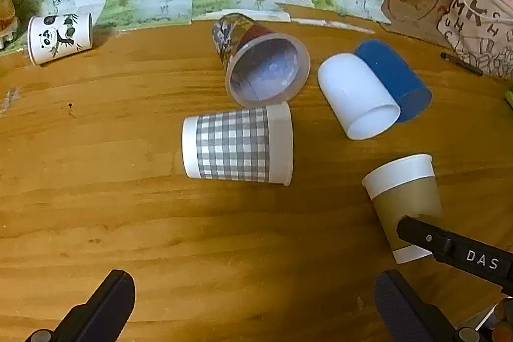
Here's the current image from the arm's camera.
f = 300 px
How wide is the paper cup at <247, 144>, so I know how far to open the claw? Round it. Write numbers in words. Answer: six centimetres
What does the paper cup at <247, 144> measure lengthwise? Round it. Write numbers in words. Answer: eight centimetres
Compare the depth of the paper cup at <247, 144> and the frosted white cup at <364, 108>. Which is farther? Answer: the frosted white cup
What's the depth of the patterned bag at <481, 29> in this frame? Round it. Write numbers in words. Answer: thirty-nine centimetres
